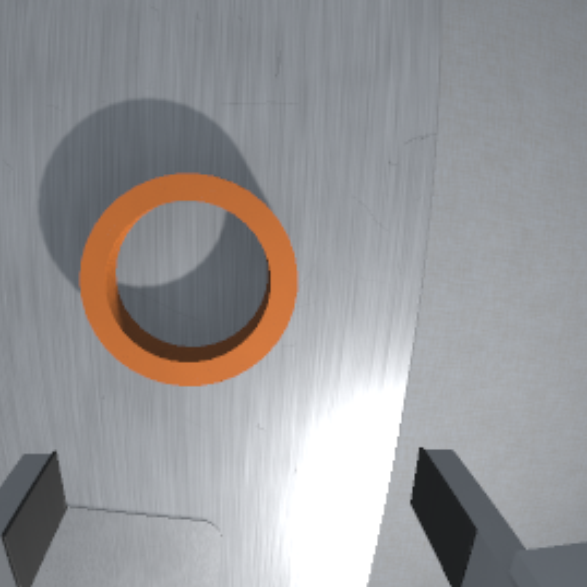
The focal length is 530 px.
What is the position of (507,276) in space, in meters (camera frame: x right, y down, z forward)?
(0.395, -0.046, 0.936)

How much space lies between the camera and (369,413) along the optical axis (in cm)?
28.7

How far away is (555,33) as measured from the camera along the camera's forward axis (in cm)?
84.4

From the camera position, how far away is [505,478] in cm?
103.8

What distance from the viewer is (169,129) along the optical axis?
0.244 m

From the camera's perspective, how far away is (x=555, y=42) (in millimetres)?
847

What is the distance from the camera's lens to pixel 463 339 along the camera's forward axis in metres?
0.954

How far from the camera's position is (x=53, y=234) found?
9.75 inches

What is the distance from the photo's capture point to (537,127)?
2.889 feet

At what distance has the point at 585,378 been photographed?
100.4cm
